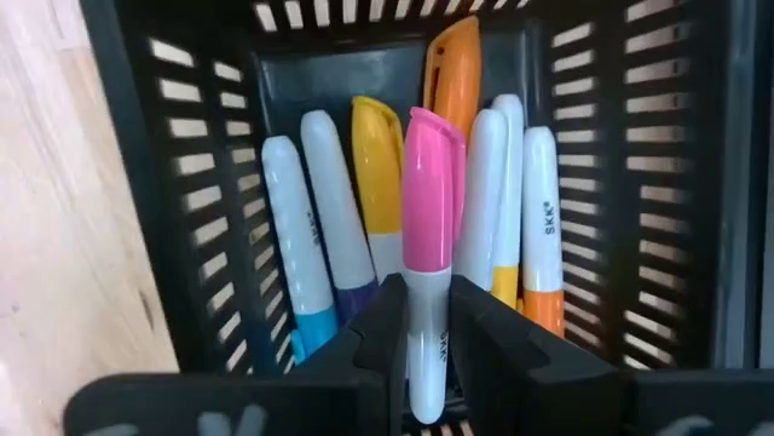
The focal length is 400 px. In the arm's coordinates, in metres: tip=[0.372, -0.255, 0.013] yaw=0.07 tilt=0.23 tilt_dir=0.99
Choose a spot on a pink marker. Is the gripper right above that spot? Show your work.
Pink marker: at (433, 161)
Where the gripper would land: (426, 286)
Offset right in the image ~ -0.002 m
Offset up in the image ~ 0.034 m
Image right, in the arm's axes = (cos(yaw), sin(yaw)) = (cos(0.07), sin(0.07)) = (0.998, 0.070)
Image up, in the arm's axes = (-sin(yaw), cos(yaw)) = (-0.070, 0.998)
Move = offset right * image right + offset up * image up = -0.002 * (0.998, 0.070) + 0.034 * (-0.070, 0.998) = (-0.004, 0.034) m
Goal = tip + move = (0.372, -0.255) + (-0.004, 0.034) = (0.368, -0.221) m
Distance to move = sqrt((-0.004)**2 + 0.034**2) = 0.034 m
Lined up (within 0.02 m)? 0.034 >= 0.02, so no
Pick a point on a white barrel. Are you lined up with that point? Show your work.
White barrel: at (474, 252)
Where the gripper would land: (426, 286)
Offset right in the image ~ 0.014 m
Offset up in the image ~ 0.009 m
Image right, in the arm's axes = (cos(yaw), sin(yaw)) = (cos(0.07), sin(0.07)) = (0.998, 0.070)
Image up, in the arm's axes = (-sin(yaw), cos(yaw)) = (-0.070, 0.998)
Move = offset right * image right + offset up * image up = 0.014 * (0.998, 0.070) + 0.009 * (-0.070, 0.998) = (0.013, 0.010) m
Goal = tip + move = (0.372, -0.255) + (0.013, 0.010) = (0.385, -0.245) m
Distance to move = sqrt(0.013**2 + 0.010**2) = 0.016 m
Lined up (within 0.02 m)? 0.016 < 0.02, so yes
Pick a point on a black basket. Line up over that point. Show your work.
Black basket: at (637, 74)
Where the gripper would land: (426, 286)
Offset right in the image ~ 0.047 m
Offset up in the image ~ 0.055 m
Image right, in the arm's axes = (cos(yaw), sin(yaw)) = (cos(0.07), sin(0.07)) = (0.998, 0.070)
Image up, in the arm's axes = (-sin(yaw), cos(yaw)) = (-0.070, 0.998)
Move = offset right * image right + offset up * image up = 0.047 * (0.998, 0.070) + 0.055 * (-0.070, 0.998) = (0.043, 0.058) m
Goal = tip + move = (0.372, -0.255) + (0.043, 0.058) = (0.415, -0.197) m
Distance to move = sqrt(0.043**2 + 0.058**2) = 0.072 m
Already lined up (within 0.02 m)? 0.072 >= 0.02, so no
